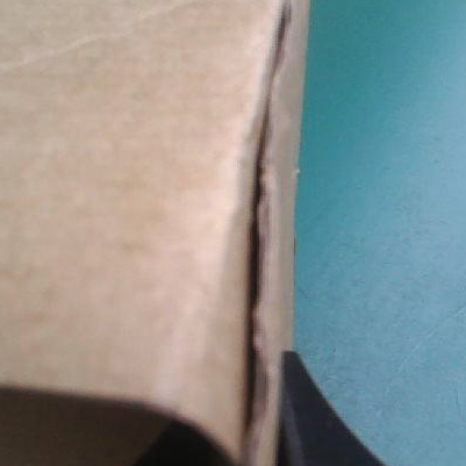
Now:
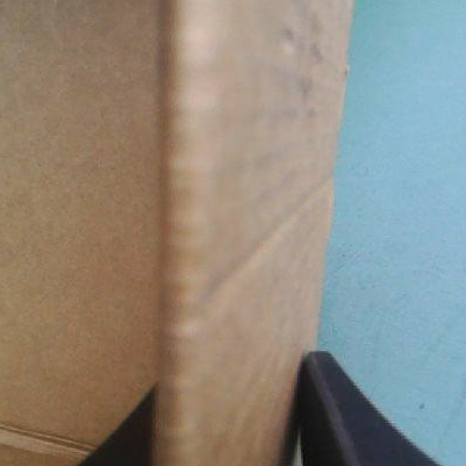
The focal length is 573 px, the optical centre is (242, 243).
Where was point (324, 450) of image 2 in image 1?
on the gripper
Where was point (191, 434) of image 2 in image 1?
moved
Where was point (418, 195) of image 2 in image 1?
out of view
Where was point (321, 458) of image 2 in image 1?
on the gripper
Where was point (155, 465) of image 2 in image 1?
on the gripper
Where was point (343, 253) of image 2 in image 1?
out of view
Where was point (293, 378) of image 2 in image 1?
moved
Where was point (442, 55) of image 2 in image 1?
out of view
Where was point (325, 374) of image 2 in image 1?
on the gripper
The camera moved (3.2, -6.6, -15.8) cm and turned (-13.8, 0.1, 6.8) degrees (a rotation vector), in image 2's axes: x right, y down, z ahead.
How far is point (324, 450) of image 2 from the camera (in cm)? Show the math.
Match in image 1: it moves with the camera, so can't triangulate
Depth by eye ≈ 9.4 cm
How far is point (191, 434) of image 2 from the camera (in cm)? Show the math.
Match in image 1: it moved, so can't triangulate
Depth by eye ≈ 6.8 cm
